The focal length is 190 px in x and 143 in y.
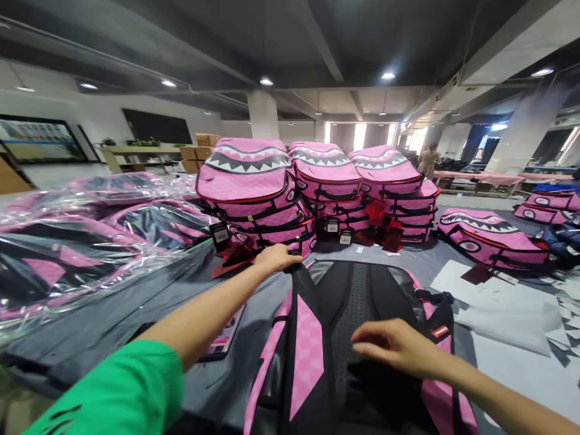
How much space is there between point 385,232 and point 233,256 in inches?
27.03

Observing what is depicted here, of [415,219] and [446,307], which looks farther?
[415,219]

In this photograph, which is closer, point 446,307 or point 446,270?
point 446,307

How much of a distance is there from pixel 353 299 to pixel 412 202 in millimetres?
667

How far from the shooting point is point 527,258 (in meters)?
0.546

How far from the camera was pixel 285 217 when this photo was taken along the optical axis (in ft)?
2.407

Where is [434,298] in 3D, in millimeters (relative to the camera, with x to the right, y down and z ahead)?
(340, 258, 387)

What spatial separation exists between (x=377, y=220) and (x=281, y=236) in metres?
0.483

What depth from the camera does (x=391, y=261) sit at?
2.348 feet

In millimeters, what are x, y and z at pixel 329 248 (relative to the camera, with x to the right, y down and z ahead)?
(184, 193, 876)

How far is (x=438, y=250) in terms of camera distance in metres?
0.785

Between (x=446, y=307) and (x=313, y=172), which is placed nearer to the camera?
(x=446, y=307)

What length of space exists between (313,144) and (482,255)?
1.035 metres

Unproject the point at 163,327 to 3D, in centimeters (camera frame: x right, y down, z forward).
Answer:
(-13.4, 15.9, 23.9)

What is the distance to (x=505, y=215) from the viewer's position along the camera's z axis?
1.172 metres

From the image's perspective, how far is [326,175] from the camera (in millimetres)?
777

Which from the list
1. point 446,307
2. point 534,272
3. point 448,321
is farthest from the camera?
point 534,272

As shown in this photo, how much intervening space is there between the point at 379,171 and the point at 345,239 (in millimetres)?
481

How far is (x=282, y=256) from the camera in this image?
40.3 cm

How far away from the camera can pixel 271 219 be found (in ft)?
2.398

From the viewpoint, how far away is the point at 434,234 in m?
0.894

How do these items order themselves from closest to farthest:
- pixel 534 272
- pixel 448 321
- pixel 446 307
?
pixel 448 321, pixel 446 307, pixel 534 272

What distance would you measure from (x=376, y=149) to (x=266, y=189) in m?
0.738
